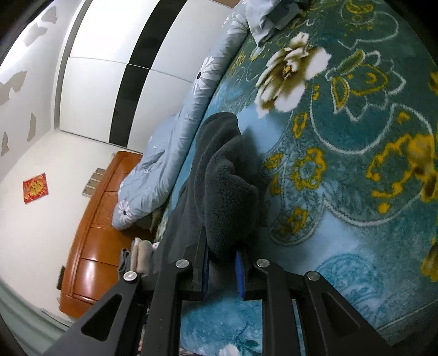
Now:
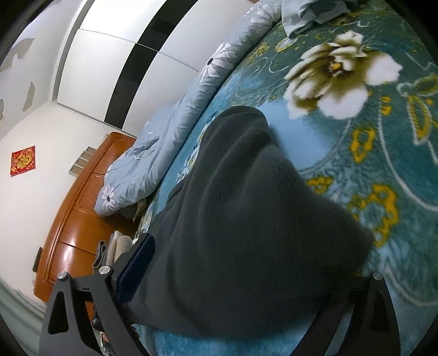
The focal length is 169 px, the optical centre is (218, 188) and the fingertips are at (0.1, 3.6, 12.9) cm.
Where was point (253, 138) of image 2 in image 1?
[222, 136]
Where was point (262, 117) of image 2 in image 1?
[233, 118]
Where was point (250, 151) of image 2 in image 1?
[220, 147]
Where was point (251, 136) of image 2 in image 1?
[221, 135]
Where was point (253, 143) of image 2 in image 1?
[222, 140]
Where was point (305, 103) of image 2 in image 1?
[267, 105]
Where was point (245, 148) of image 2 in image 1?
[217, 145]
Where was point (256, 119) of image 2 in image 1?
[227, 121]
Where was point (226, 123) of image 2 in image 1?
[207, 128]
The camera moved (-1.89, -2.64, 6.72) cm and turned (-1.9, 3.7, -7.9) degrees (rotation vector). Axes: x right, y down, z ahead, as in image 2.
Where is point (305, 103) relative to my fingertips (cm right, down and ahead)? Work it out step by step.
Match in image 1: (267, 105)
Lens distortion: too large to triangulate
Estimated depth ~ 14.2 cm
Right of the camera ~ 9.0 cm
Down from the camera ~ -8.8 cm
Offset = (right, down, depth) - fingertips = (9.0, -8.8, 14.2) - (0.1, 3.6, 12.9) = (8.9, -12.4, 1.3) cm
Between the fingers? no
